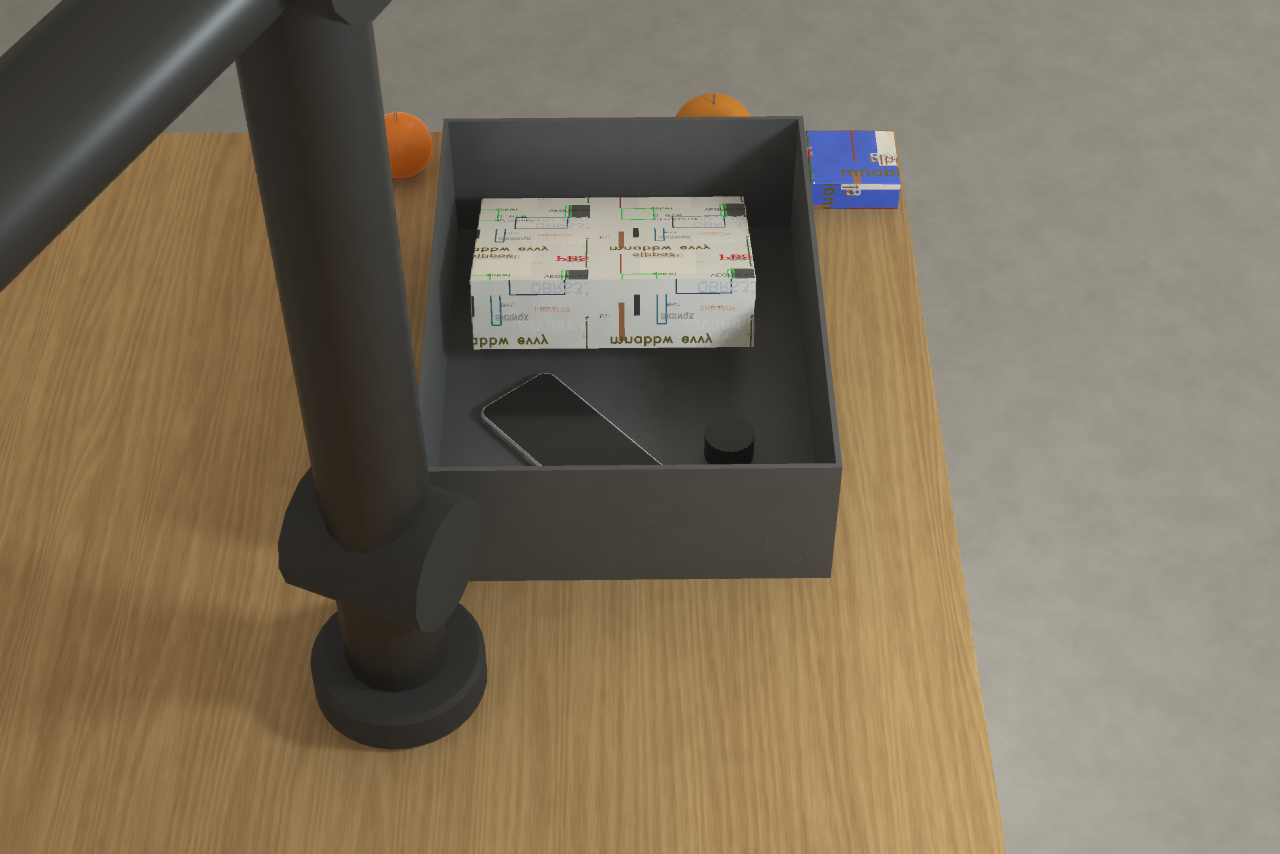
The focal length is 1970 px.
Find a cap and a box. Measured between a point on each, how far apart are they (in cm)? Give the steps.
Cap: pixel (729, 441), depth ≈ 151.6 cm
Box: pixel (612, 273), depth ≈ 153.4 cm
Offset across the image ≈ 15.9 cm
Depth offset = 153.4 - 151.6 = 1.8 cm
Straight-line distance = √(offset across the image² + depth offset²) = √(15.9² + 1.8²) = 16.0 cm
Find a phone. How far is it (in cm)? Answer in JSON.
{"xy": [559, 427], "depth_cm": 154.7}
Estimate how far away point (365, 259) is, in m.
1.07
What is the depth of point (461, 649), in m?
1.37
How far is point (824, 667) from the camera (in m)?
1.40
